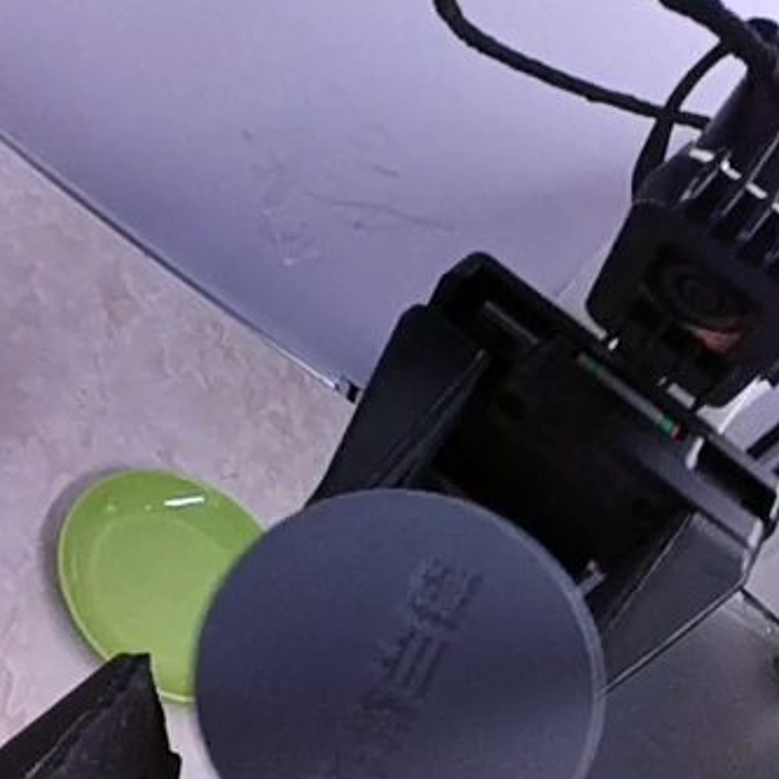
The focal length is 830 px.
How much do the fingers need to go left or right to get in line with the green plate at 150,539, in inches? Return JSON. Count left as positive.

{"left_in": 8.1}

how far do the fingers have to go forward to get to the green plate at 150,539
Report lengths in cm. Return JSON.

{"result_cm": 27.1}

